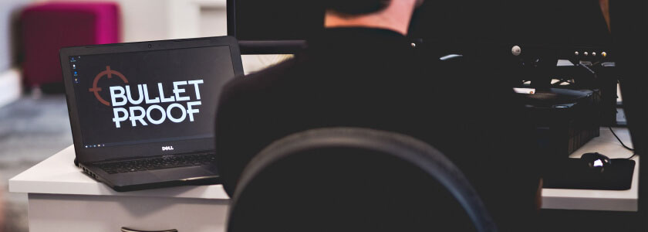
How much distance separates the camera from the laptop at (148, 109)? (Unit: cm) approximately 226 centimetres
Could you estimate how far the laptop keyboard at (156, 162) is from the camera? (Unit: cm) approximately 221 centimetres
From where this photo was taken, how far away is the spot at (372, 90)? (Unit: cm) approximately 155 centimetres
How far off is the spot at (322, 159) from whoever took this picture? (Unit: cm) approximately 151 centimetres
